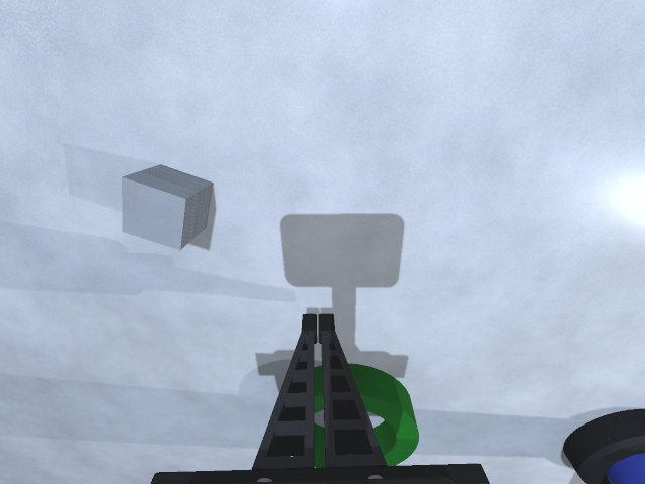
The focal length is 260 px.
Q1. distance camera the block near (165, 206)
A1. 12.1 centimeters

Q2. Verify: the surface at (70, 17) has smaller depth from the camera than the surface at (479, 297).
A2. Yes

Q3. Distance between the block near (165, 206) and the surface at (628, 145) please
A3. 21.6 centimeters

Q4. From where the camera sits, does the surface at (369, 105) lie nearer than the surface at (298, 226)?
A4. Yes

Q5. Quick check: how far is the surface at (213, 234) from the surface at (70, 17)?
A5. 11.1 centimeters

Q6. How far back from the lens is the surface at (483, 105)?
A6. 11.9 centimeters

Q7. Tell me the distance from the viewpoint to the surface at (628, 145).
A7. 12.3 centimeters

Q8. Camera-to-surface at (213, 234) range?
A8. 15.8 centimeters

